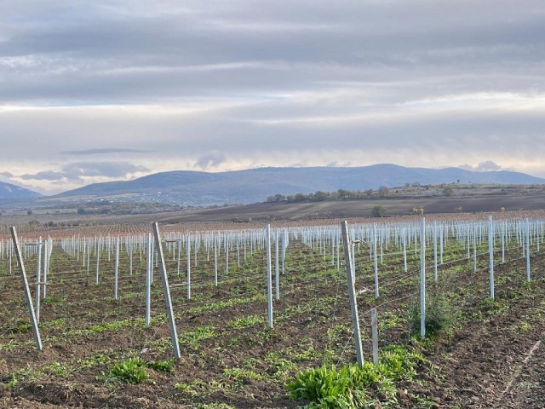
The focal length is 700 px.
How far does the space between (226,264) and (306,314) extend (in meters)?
14.8

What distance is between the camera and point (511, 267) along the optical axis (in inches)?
955

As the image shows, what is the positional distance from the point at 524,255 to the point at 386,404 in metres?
21.4

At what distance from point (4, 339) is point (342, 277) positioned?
39.5 feet

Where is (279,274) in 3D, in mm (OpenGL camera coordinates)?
(261, -2530, -25297)

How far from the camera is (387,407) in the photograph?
780 cm

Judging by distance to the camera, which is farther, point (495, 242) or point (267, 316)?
point (495, 242)

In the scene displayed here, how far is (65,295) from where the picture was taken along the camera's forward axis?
20.6 metres

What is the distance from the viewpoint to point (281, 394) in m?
8.11

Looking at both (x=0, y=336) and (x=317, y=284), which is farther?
(x=317, y=284)

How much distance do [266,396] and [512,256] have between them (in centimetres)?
2409

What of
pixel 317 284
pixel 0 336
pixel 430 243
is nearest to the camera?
pixel 0 336

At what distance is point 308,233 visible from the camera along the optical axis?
49.3 meters

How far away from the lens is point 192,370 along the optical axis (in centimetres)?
938

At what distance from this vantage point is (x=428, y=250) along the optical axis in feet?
115

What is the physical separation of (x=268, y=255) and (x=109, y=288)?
10077 mm

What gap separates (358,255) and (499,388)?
82.4 feet

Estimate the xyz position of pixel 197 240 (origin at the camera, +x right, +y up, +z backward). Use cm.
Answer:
(-458, -222, -4312)

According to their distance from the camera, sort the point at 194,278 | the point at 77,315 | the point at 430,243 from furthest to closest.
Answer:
the point at 430,243, the point at 194,278, the point at 77,315

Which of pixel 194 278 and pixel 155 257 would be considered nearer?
pixel 194 278

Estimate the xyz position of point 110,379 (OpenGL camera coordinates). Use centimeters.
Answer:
(-199, -215, -863)

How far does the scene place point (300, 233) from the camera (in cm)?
5978

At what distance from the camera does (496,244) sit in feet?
121
